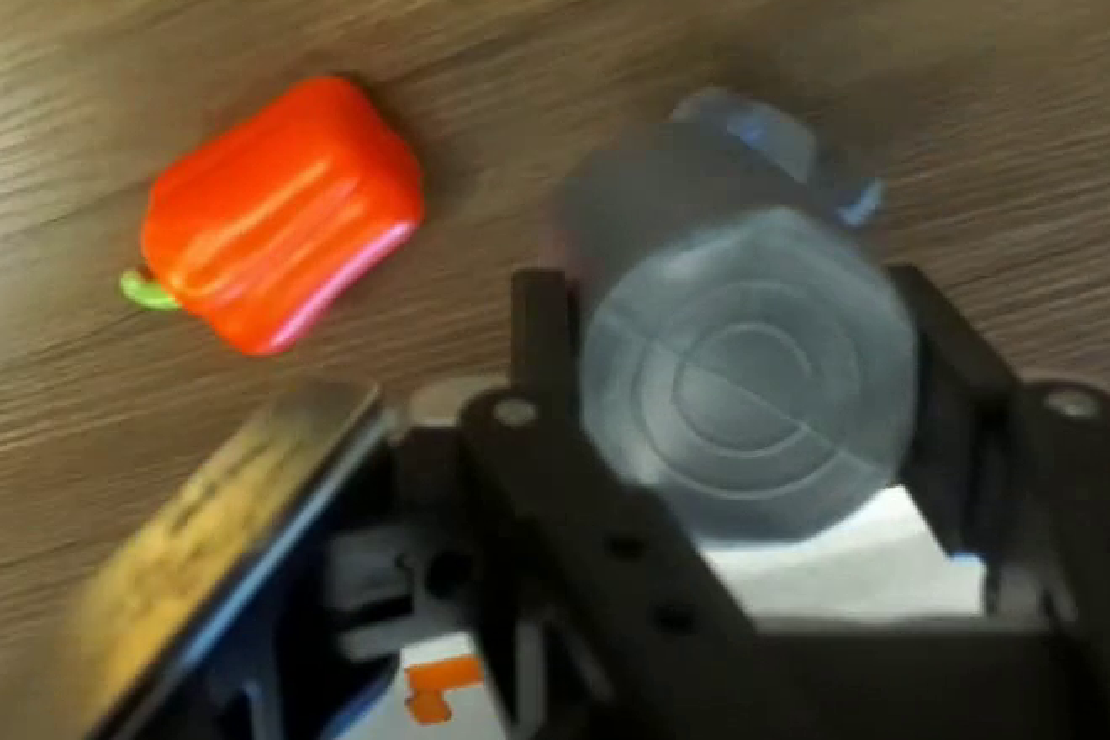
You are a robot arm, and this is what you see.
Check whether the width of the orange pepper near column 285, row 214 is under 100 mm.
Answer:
yes
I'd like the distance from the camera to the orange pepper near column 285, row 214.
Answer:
25.5 cm
